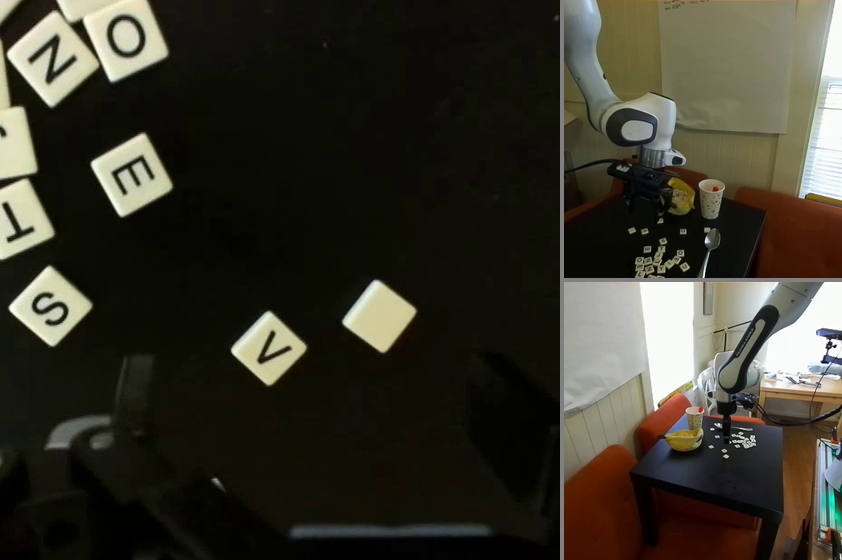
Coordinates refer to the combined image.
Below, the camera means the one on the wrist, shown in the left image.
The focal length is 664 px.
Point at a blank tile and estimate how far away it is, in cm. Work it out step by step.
Pixel: (379, 315)
Edge pixels: (361, 340), (397, 293)
Apparent size = sqrt((397 - 361)^2 + (340 - 293)^2) = 59 px
Real size ≈ 2.0 cm
Depth = focal length * real size / apparent size = 664 * 2.0 / 59 = 22.5 cm
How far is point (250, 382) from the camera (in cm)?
22.7
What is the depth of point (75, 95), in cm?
19.5
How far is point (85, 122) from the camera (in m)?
0.20
